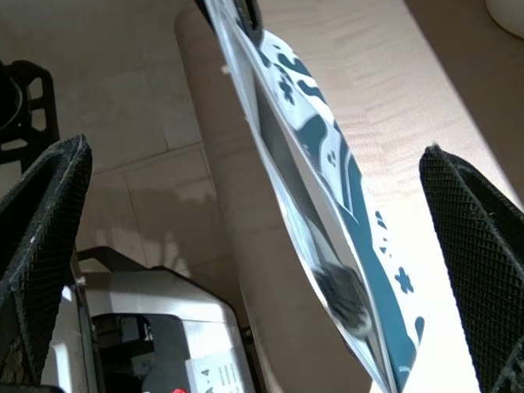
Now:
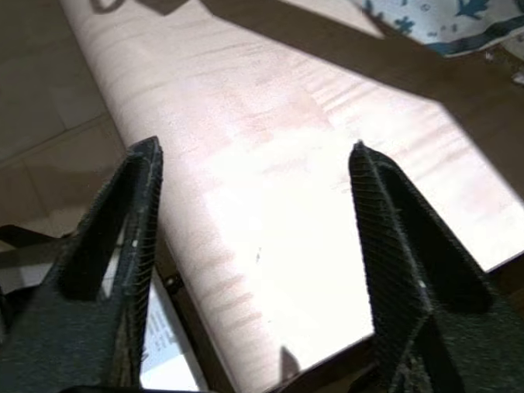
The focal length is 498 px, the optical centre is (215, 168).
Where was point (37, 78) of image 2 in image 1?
[148, 94]
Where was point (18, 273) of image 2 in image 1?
[108, 298]
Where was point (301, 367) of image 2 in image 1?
out of view
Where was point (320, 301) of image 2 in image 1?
out of view
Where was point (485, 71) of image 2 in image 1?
out of view
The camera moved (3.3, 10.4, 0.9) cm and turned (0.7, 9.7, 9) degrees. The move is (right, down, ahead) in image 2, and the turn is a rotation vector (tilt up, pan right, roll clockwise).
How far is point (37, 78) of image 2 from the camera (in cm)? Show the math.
Match in image 1: (148, 94)
Lens distortion: small
Corrected for the turn = (148, 94) rotated by (-0.7, -9.7, -9) degrees = (49, 116)
Shift in y = 116 - 78 = 38 px
Pixels from centre = 116 - 168 = -52 px
Depth = (focal length * move down - pixels from centre * move ahead) / shift = (498 * 10.4 - (-52) * 0.9) / 38 = (5179.2 - (-46.8)) / 38 = 5226 / 38 = 137.5 cm
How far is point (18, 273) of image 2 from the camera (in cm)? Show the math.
Match in image 1: (108, 298)
Lens distortion: small
Corrected for the turn = (108, 298) rotated by (-0.7, -9.7, -9) degrees = (39, 334)
Shift in y = 334 - 273 = 61 px
Pixels from centre = 334 - 168 = 166 px
Depth = (focal length * move down - pixels from centre * move ahead) / shift = (498 * 10.4 - 166 * 0.9) / 61 = (5179.2 - 149.4) / 61 = 5029.8 / 61 = 82.5 cm
